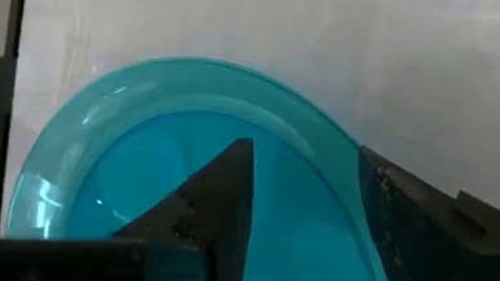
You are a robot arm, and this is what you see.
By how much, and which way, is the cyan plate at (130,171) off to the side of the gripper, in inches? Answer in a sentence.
To line the gripper up with the cyan plate at (130,171), it needs to move 2.5 inches left.
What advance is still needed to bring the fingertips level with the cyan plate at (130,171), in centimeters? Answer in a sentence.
Looking down the gripper's axis, the fingertips are behind the cyan plate at (130,171) by 4.8 centimeters.
